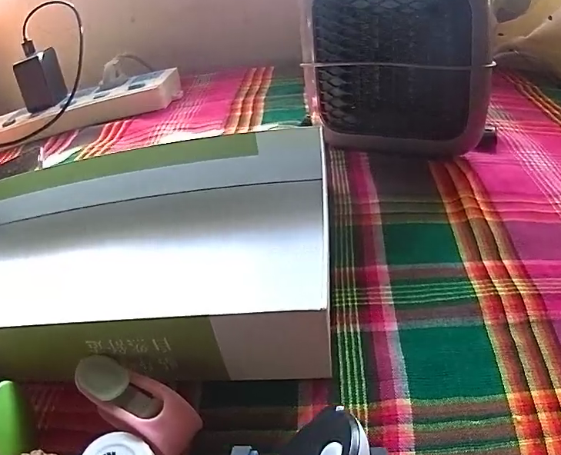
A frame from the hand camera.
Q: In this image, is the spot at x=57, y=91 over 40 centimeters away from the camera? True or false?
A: true
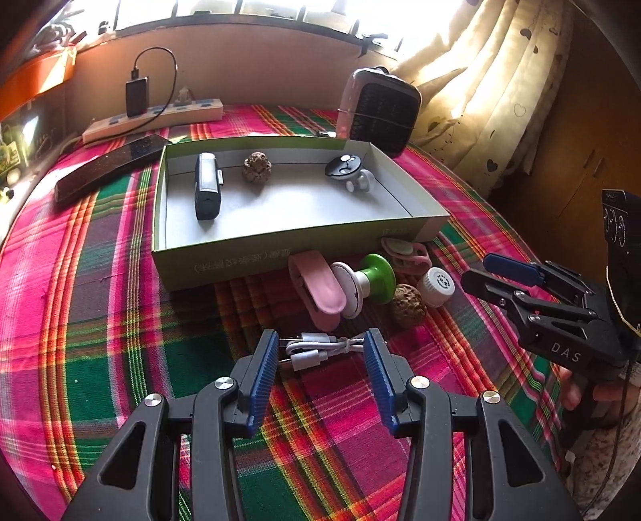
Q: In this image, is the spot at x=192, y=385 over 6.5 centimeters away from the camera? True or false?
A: true
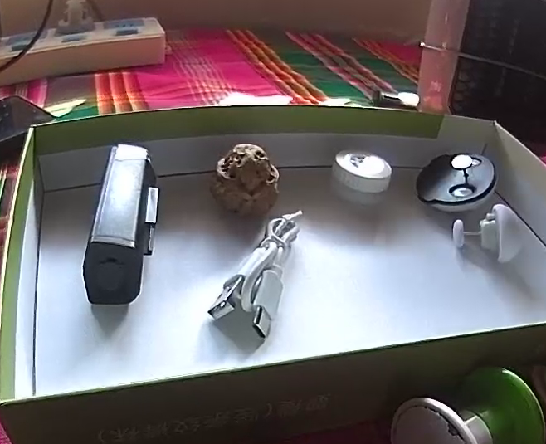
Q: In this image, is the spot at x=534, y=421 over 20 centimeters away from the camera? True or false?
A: false
